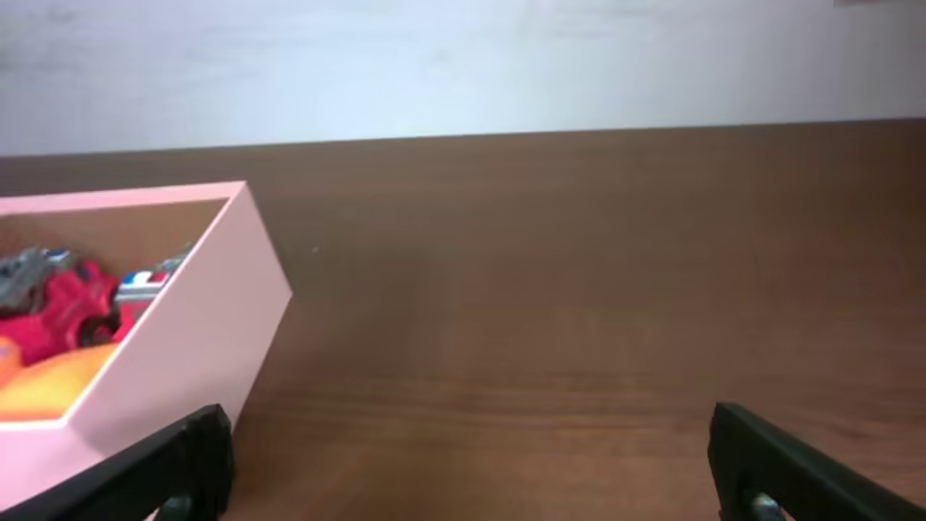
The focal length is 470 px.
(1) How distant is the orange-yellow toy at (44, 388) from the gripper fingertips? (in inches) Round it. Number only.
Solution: 10
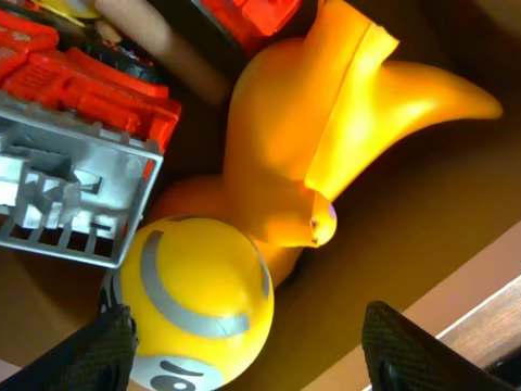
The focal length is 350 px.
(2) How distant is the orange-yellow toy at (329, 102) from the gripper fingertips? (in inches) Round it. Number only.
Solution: 3
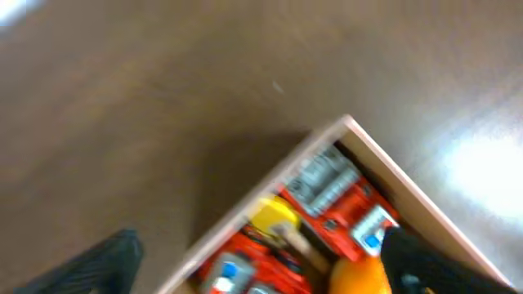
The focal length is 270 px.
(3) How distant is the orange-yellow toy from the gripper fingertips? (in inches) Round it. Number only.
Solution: 6
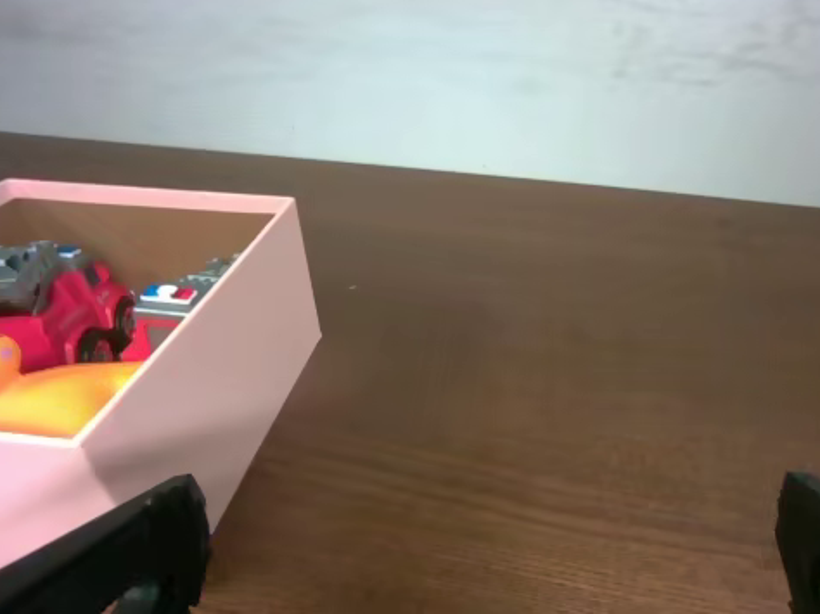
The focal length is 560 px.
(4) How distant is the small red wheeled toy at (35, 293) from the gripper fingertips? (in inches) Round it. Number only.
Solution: 12
